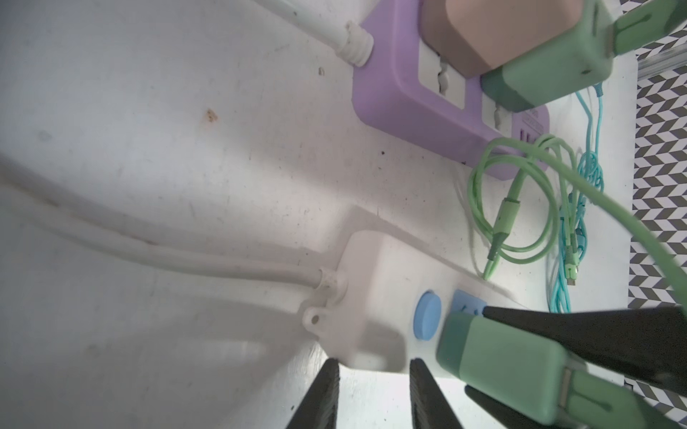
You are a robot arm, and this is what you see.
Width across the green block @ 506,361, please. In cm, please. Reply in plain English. About 2.7 cm.
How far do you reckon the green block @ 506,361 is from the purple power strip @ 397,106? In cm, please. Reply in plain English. About 11.0 cm.
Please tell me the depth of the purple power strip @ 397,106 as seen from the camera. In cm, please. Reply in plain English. Somewhere near 11.0 cm.
